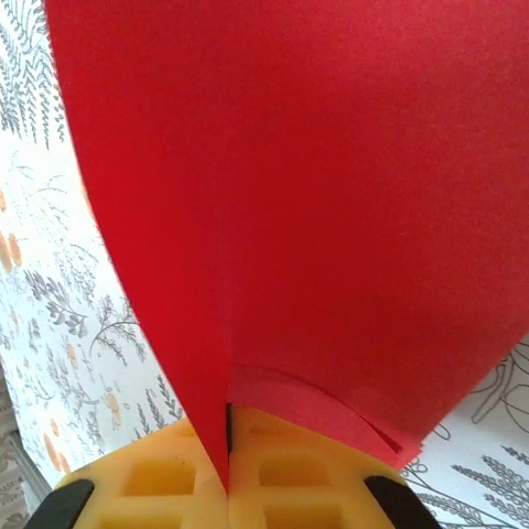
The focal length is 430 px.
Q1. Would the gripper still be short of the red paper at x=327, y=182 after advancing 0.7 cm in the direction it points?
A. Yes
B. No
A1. A.

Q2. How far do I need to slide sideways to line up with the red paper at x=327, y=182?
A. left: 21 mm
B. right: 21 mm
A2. B.

